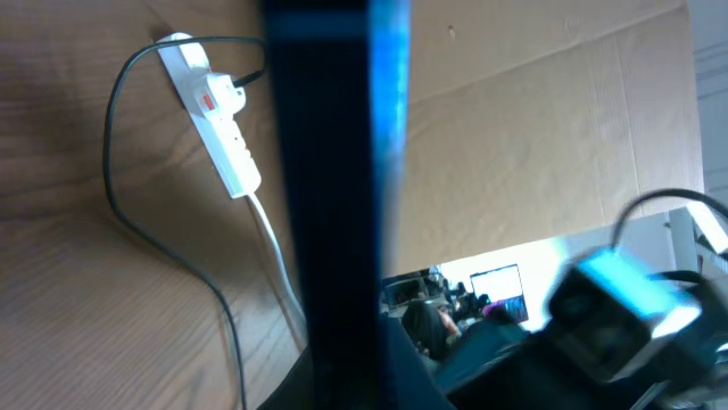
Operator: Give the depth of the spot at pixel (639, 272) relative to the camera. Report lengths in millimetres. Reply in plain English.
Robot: The depth of the spot at pixel (639, 272) is 160 mm.
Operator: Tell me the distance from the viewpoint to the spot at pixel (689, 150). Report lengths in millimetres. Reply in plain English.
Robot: The spot at pixel (689, 150) appears at a camera distance of 769 mm.
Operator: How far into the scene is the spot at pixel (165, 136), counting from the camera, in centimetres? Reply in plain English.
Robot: From the lens, the spot at pixel (165, 136) is about 40.5 cm away.
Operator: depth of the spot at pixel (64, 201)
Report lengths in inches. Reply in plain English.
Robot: The range from the camera to the spot at pixel (64, 201) is 11.0 in.
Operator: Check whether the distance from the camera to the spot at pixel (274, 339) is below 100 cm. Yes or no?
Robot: Yes
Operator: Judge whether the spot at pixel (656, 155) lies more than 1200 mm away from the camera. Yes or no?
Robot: No
